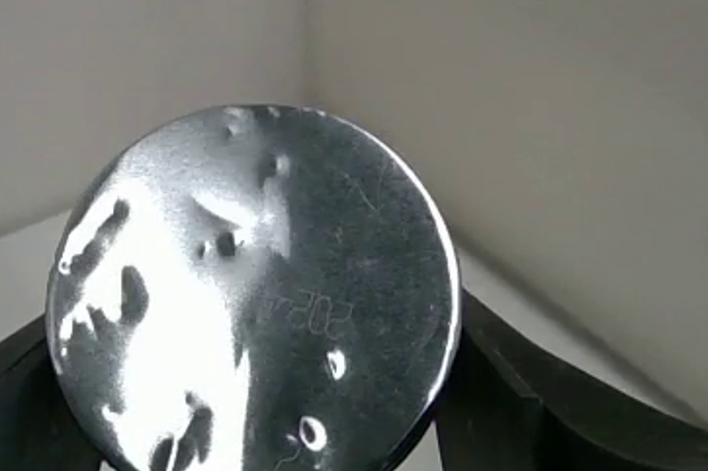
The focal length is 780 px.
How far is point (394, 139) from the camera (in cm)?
77.3
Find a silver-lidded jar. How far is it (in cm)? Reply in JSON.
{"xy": [251, 305], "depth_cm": 10.4}
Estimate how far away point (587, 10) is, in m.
0.535
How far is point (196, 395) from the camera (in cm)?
10.1
